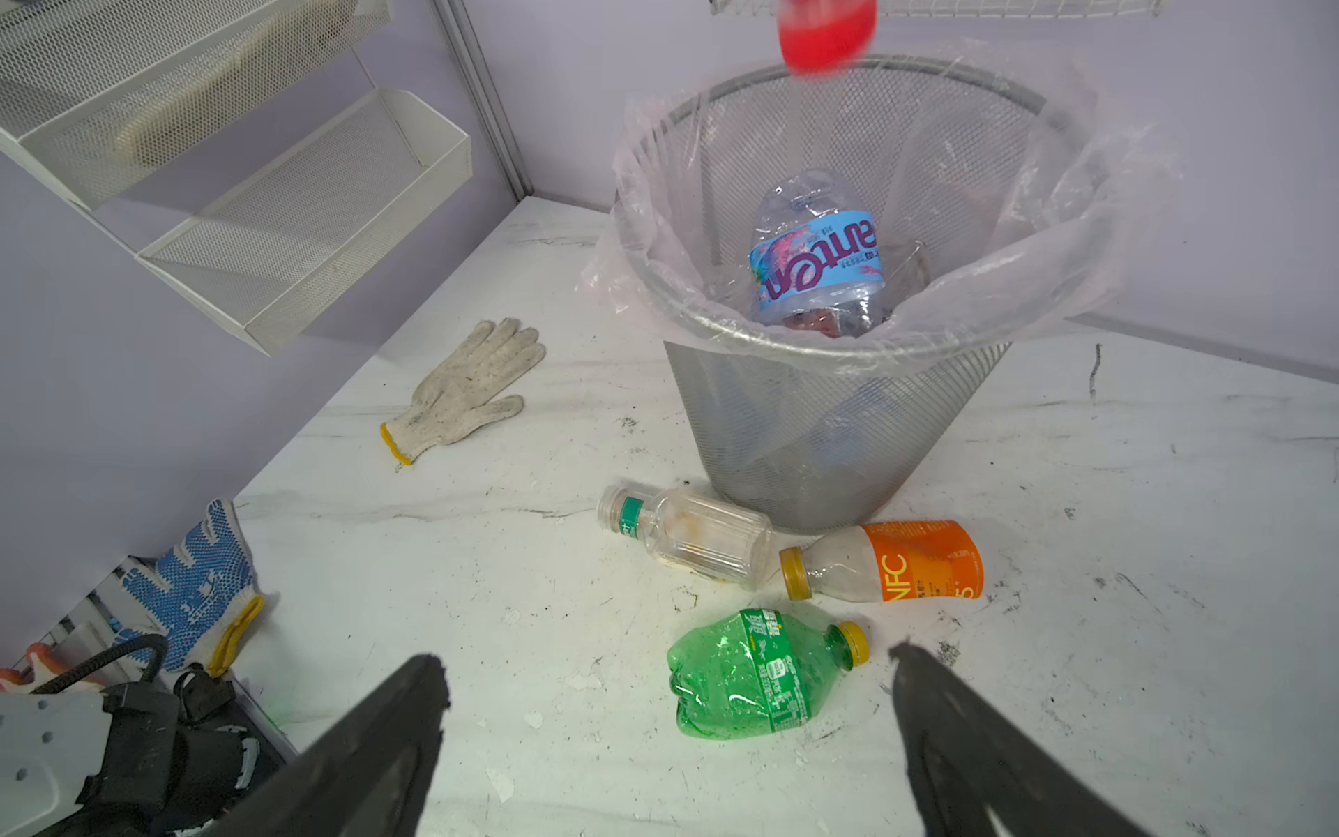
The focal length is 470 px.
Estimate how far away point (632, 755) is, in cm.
37.3
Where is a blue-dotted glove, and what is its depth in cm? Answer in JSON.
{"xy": [196, 579], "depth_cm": 51.5}
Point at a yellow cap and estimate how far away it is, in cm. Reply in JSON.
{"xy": [856, 644], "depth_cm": 36.4}
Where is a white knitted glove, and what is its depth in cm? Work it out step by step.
Position in the image: (464, 388)
Edges: (403, 464), (536, 330)
Span in the image = sqrt((536 - 403)**2 + (464 - 330)**2) = 189 px
Real span ~ 22.7 cm
Distance from the camera = focal length * real span / span in the image = 470 * 22.7 / 189 = 56.4 cm
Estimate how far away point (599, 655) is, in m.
0.41
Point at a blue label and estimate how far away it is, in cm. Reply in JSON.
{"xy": [818, 260], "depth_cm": 32.2}
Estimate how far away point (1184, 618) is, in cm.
36.2
